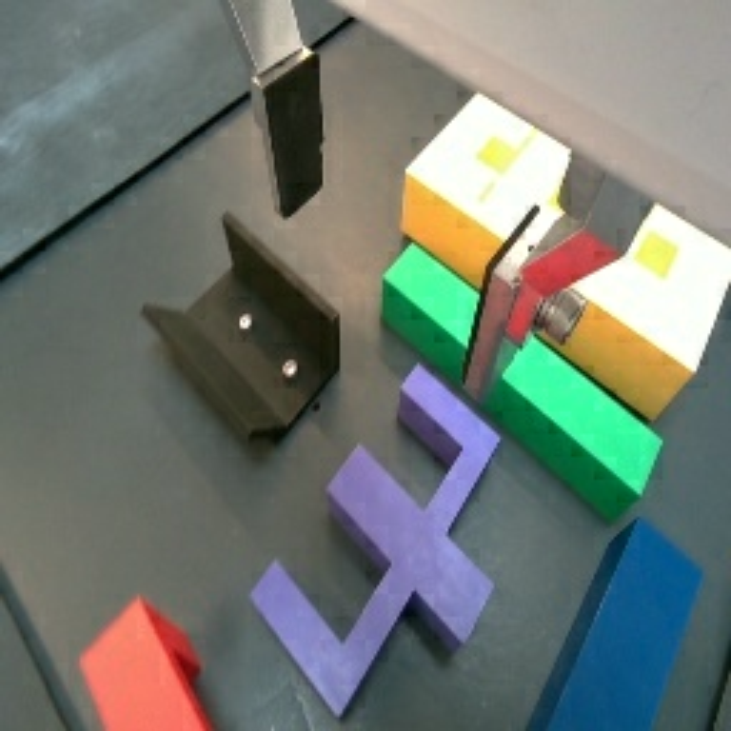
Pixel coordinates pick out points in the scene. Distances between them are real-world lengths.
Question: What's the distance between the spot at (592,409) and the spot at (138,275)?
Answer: roughly 36.4 centimeters

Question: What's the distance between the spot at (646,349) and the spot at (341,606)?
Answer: roughly 23.5 centimeters

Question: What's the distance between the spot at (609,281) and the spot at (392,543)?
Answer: roughly 20.6 centimeters

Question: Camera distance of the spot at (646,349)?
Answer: That's 29.3 centimeters.

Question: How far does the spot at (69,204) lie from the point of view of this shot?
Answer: Its depth is about 40.2 centimeters.

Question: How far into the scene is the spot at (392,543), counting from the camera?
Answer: About 25.6 centimeters from the camera.

